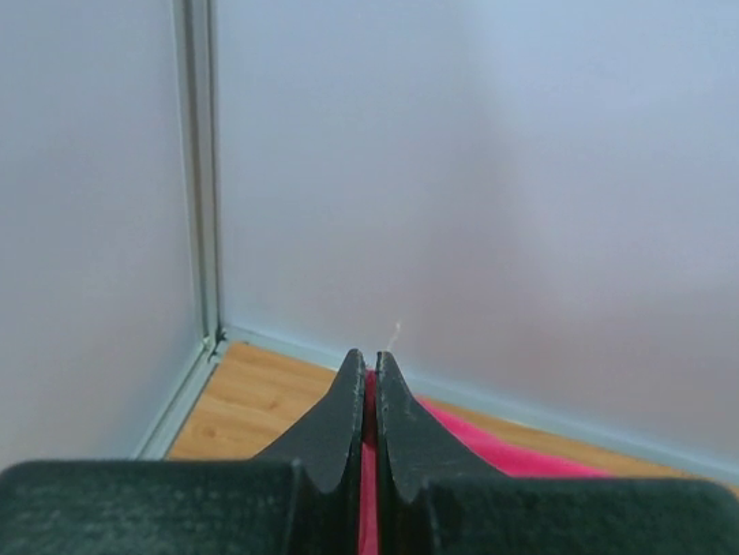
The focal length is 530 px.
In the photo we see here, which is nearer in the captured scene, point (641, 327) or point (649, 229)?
point (649, 229)

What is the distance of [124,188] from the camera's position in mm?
502

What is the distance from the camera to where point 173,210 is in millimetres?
612

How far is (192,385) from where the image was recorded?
75.2 cm

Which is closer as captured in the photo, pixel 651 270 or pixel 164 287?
pixel 651 270

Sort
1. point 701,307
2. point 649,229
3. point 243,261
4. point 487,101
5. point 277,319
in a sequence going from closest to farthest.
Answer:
1. point 487,101
2. point 649,229
3. point 701,307
4. point 243,261
5. point 277,319

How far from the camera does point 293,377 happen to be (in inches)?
29.92

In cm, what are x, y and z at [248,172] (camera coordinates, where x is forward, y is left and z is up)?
(63.0, 14.2, 12.3)

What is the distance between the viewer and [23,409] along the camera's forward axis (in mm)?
440

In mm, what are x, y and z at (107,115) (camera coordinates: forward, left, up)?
(448, 219, 135)

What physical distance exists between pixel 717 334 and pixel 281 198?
1.797ft

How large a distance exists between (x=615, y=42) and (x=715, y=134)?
0.13 metres

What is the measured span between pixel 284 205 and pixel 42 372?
0.31 m

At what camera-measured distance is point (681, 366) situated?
0.67 meters

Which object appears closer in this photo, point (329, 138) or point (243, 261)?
point (329, 138)

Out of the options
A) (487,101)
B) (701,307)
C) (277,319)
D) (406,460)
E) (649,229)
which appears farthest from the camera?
(277,319)

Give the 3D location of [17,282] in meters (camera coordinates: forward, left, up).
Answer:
(0.395, 0.262, -0.004)

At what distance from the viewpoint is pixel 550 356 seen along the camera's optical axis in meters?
0.71

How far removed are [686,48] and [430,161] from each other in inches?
9.72

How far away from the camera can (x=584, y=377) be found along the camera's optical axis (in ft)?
2.36

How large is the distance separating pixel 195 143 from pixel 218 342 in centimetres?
32.8

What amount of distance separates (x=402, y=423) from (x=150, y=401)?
68.3cm

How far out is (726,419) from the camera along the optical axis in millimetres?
710
